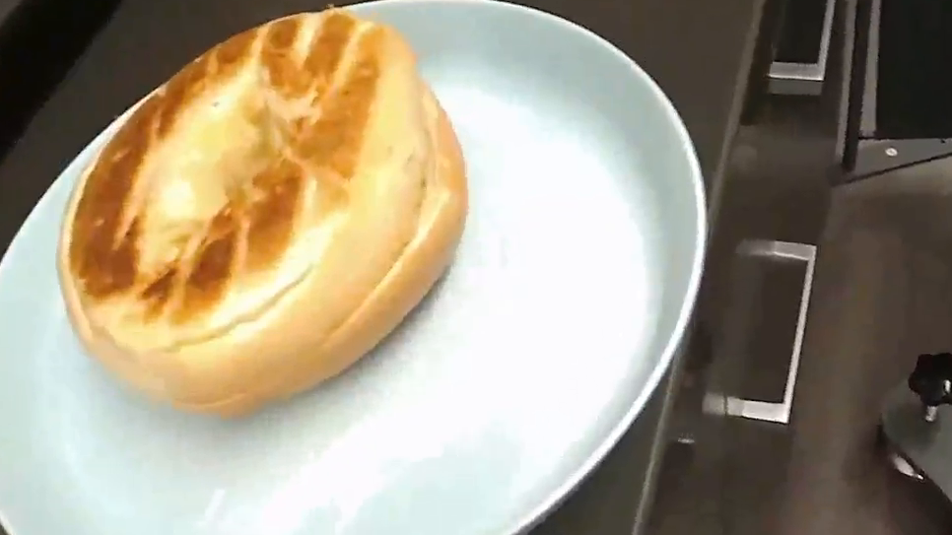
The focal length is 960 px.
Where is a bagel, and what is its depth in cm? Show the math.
Location: (265, 215)
Endpoints: (97, 358), (424, 85)
Span in the image = √((424 - 97)² + (358 - 85)²) = 426 px
True span ≈ 9.6 cm
Depth = focal length × true span / span in the image = 960 × 9.6 / 426 = 21.6 cm
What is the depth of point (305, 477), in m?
0.21
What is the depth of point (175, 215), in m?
0.21
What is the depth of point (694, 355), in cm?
22.2
